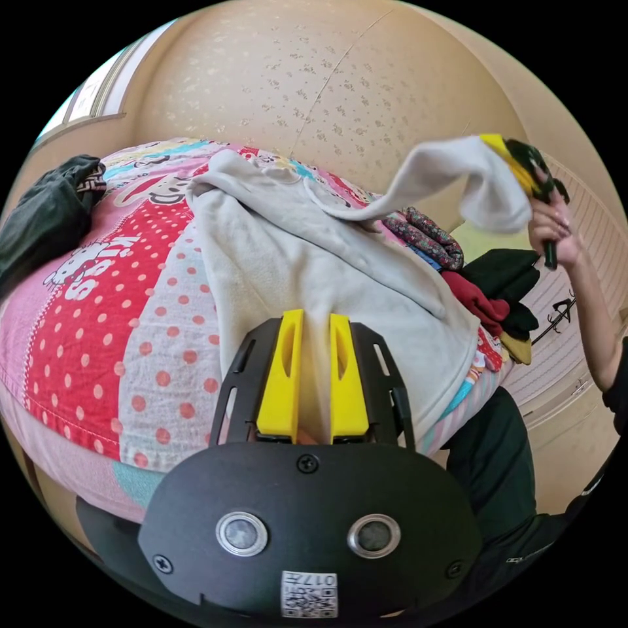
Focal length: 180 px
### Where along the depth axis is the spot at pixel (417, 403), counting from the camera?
approximately 14.5 centimetres

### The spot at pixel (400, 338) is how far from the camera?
approximately 18.9 centimetres

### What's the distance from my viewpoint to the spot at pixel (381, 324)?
approximately 19.5 centimetres

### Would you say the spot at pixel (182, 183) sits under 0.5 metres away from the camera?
yes

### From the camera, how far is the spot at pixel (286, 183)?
approximately 41.1 centimetres

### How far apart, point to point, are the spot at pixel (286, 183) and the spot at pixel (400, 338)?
approximately 47.8 centimetres

